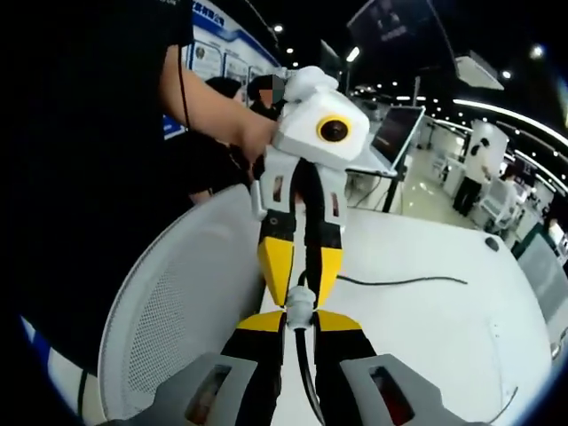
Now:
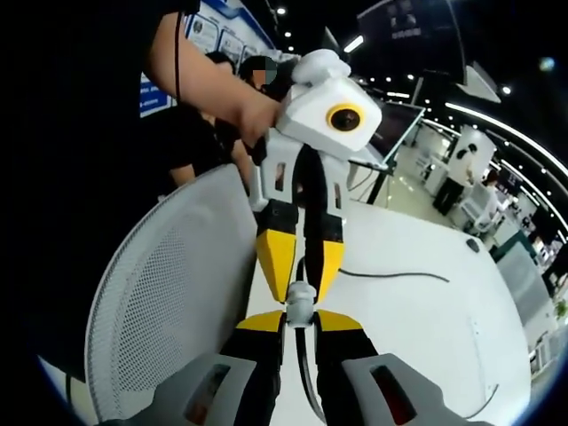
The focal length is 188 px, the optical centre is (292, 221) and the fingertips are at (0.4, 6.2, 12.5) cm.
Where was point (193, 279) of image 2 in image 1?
[207, 289]
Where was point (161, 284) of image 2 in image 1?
[176, 294]
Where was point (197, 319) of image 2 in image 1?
[209, 325]
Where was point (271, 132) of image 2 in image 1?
[268, 149]
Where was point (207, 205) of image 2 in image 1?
[220, 222]
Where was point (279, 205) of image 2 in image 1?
[276, 214]
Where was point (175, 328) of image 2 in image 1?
[187, 333]
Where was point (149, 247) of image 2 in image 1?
[164, 261]
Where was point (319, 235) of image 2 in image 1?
[317, 242]
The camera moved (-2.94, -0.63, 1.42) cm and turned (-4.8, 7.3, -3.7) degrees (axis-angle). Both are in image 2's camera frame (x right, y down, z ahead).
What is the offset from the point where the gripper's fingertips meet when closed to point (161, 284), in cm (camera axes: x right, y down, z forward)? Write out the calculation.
Same point in image 1: (176, 294)
Lens distortion: too large to triangulate
Estimated depth ≈ 17.5 cm
Right of the camera ≈ -15.7 cm
Down from the camera ≈ 7.6 cm
Offset = (right, down, depth) - fingertips = (-15.7, 7.6, 17.5) - (0.4, 6.2, 12.5) = (-16.1, 1.4, 5.0) cm
Between the fingers? no
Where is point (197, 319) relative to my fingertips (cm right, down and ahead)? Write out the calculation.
Same point in image 1: (209, 325)
Lens distortion: too large to triangulate
Estimated depth ≈ 21.2 cm
Right of the camera ≈ -13.3 cm
Down from the camera ≈ 13.7 cm
Offset = (right, down, depth) - fingertips = (-13.3, 13.7, 21.2) - (0.4, 6.2, 12.5) = (-13.7, 7.5, 8.7) cm
Between the fingers? no
